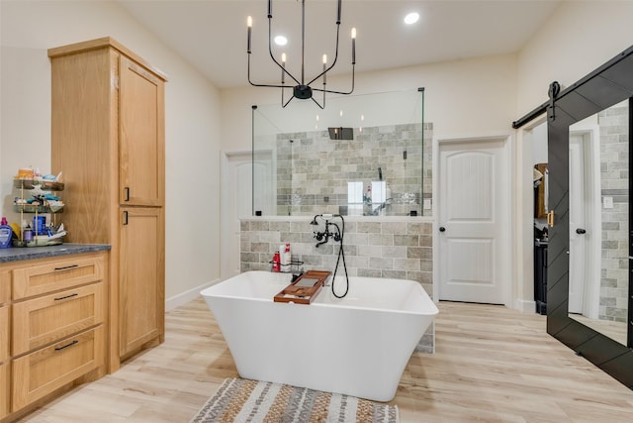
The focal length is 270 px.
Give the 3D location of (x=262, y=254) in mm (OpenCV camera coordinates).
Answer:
(-480, 379, 2428)

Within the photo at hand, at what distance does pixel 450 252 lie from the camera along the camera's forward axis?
3277 millimetres

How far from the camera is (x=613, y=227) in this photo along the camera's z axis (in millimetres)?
1739

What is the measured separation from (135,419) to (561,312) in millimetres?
2998

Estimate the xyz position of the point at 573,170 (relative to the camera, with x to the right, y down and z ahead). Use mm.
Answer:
(1930, -305, 2049)

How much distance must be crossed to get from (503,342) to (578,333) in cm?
48

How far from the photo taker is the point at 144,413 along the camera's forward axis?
56.7 inches

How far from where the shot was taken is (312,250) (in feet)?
7.65

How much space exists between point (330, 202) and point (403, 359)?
1504 millimetres

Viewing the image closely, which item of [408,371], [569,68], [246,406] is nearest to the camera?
[246,406]

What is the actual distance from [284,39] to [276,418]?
315cm

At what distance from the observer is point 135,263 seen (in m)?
1.94

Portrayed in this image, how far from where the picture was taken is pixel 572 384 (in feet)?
5.49

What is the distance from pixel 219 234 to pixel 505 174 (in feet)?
12.0

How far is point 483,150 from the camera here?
317cm

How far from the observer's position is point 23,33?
175cm

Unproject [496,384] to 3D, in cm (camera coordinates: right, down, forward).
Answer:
(110, 106, 168)

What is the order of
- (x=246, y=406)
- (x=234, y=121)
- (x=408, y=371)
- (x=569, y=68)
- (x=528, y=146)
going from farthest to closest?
(x=234, y=121), (x=528, y=146), (x=569, y=68), (x=408, y=371), (x=246, y=406)

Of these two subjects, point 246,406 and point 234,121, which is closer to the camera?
point 246,406

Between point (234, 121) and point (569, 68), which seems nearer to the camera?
point (569, 68)

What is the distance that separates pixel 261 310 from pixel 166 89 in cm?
259

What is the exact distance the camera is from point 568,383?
66.2 inches
